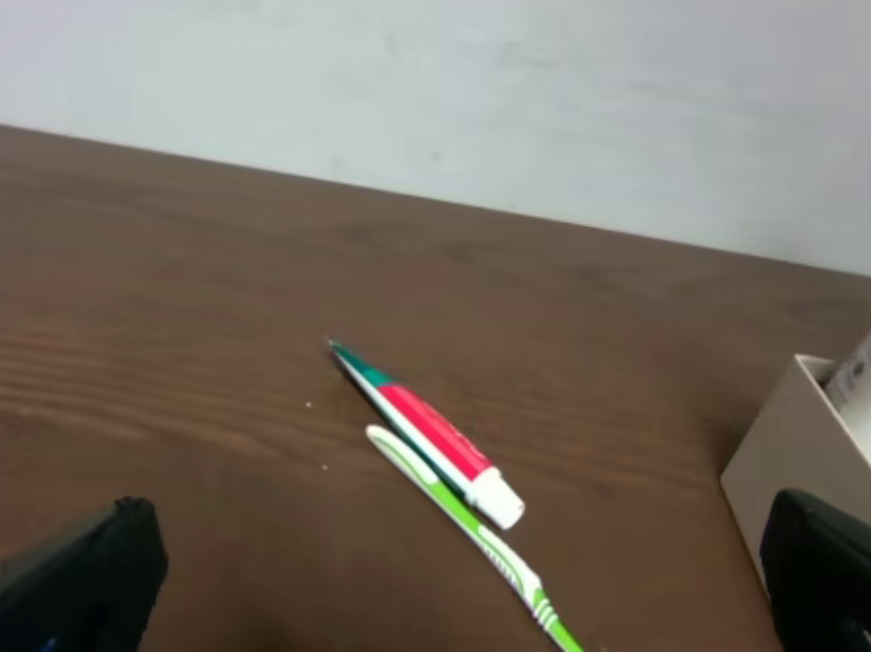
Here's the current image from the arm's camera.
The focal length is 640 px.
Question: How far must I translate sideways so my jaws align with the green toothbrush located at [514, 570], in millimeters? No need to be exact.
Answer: 29 mm right.

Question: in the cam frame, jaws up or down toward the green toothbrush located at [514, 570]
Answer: Down from the camera's view.

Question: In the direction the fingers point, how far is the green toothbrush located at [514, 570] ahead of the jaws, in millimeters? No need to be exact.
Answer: 126 mm more.

